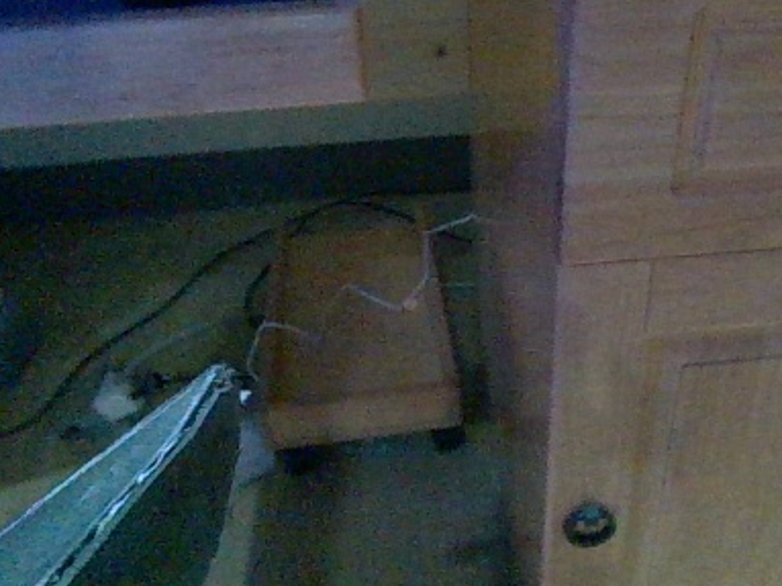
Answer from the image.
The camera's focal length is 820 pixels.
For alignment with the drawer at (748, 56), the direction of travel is right.
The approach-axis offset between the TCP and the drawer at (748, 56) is 0.342 m.
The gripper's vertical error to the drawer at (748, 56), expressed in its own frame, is 0.072 m down.
